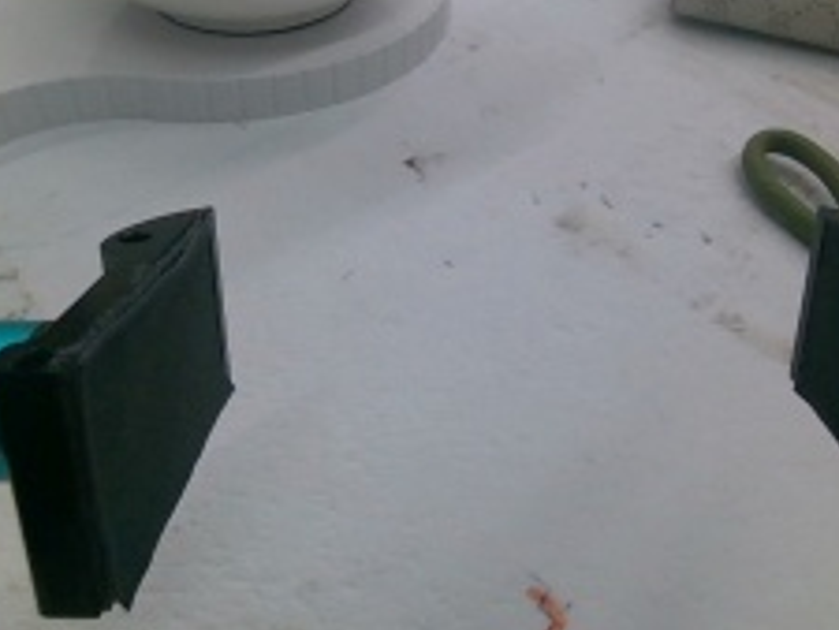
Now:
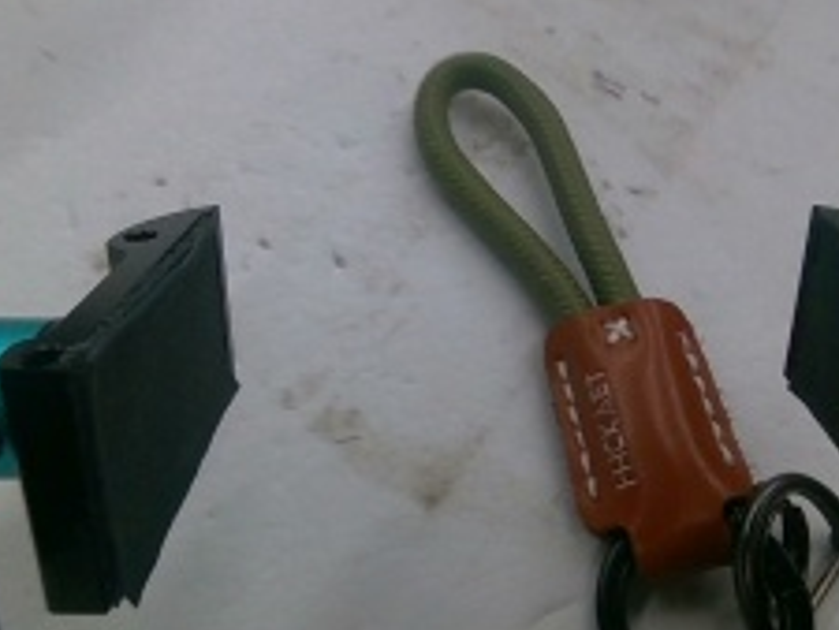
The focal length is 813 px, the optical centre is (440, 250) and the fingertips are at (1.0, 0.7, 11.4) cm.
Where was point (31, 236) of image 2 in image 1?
[512, 207]
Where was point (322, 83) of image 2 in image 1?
[671, 141]
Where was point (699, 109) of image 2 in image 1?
out of view
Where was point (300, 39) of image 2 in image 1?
[649, 115]
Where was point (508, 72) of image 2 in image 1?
[806, 142]
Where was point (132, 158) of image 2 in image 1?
[562, 170]
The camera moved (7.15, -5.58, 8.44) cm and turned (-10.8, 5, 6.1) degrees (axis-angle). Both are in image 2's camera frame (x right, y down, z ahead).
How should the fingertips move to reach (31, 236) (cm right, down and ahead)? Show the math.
Match in image 1: (512, 207)
Lens distortion: small
Without the rotation = (512, 207) rotated by (10.8, -5, -6.1) degrees = (428, 47)
Disparity in x = 428 - 31 = 397 px
Pixels from centre = 428 - 440 = -12 px
Depth = (focal length × move right - pixels from centre × move ahead) / disparity = (813 × 7.15 - (-12) × 8.44) / 397 = (5812.95 - (-101.28)) / 397 = 5914.23 / 397 = 14.9 cm
Right of the camera = (x - centre x) × depth / focal length = (31 - 440) × 14.9 / 813 = -7.5 cm
Down from the camera = (y - centre y) × depth / focal length = (236 - 250) × 14.9 / 813 = -0.3 cm
From the fingertips = (right, down, depth) - fingertips = (-7.5, -0.3, 14.9) - (1.0, 0.7, 11.4) = (-8.5, -1.0, 3.5) cm
Between the fingers? no
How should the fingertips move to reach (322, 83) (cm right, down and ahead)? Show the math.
Match in image 1: (671, 141)
Lens distortion: small
Without the rotation = (671, 141) rotated by (10.8, -5, -6.1) degrees = (583, -38)
Disparity in x = 583 - 322 = 261 px
Pixels from centre = 583 - 440 = 143 px
Depth = (focal length × move right - pixels from centre × move ahead) / disparity = (813 × 7.15 - 143 × 8.44) / 261 = (5812.95 - 1206.92) / 261 = 4606.03 / 261 = 17.6 cm
Right of the camera = (x - centre x) × depth / focal length = (322 - 440) × 17.6 / 813 = -2.6 cm
Down from the camera = (y - centre y) × depth / focal length = (83 - 250) × 17.6 / 813 = -3.6 cm
From the fingertips = (right, down, depth) - fingertips = (-2.6, -3.6, 17.6) - (1.0, 0.7, 11.4) = (-3.6, -4.3, 6.2) cm
Between the fingers? no
